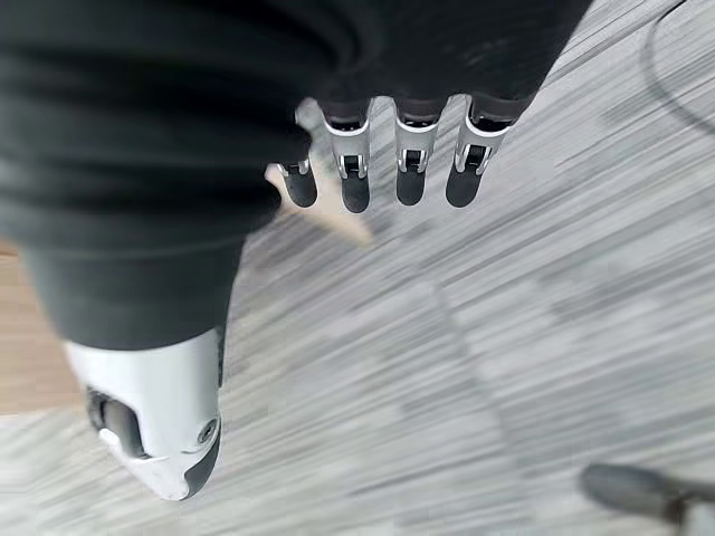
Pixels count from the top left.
Depth to the spot at 463,345, please. Answer in millimeters. Just the number.
631
Could you estimate how far the spot at 114,324 is from the camera in millimeters? Just the number.
55
Find the distance between the spot at 108,400 and the camera. Answer in millimeters. Just the number.
65
Am I right that the spot at 695,431 is closer to the camera than the spot at 374,187, or not? Reply YES or NO.
YES
Estimate the real-world distance between the spot at 374,187 and the spot at 695,431. Answer in millimeters. Just the number.
645
